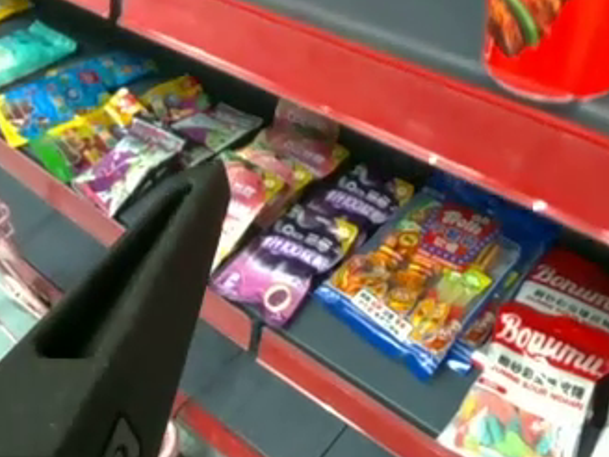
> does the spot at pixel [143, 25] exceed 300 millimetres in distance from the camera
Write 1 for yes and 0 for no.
1
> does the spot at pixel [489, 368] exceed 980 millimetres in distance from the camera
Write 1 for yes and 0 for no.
0
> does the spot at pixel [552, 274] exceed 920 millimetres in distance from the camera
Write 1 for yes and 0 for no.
0
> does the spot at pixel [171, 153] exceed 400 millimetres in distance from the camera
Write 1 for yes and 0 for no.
1
